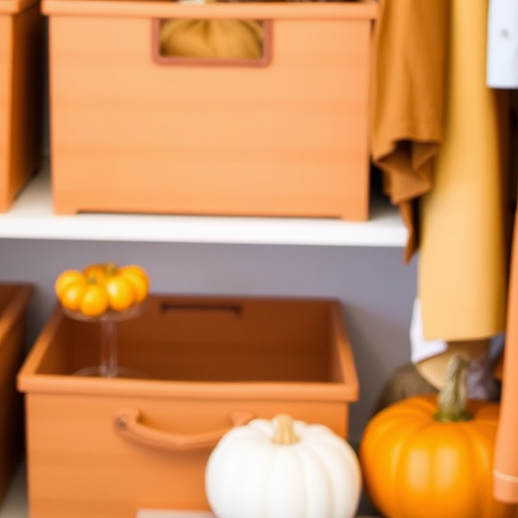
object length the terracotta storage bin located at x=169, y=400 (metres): 0.43
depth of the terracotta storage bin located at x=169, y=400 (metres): 2.30
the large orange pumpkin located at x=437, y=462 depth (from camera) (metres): 2.24
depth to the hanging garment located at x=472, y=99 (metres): 2.19
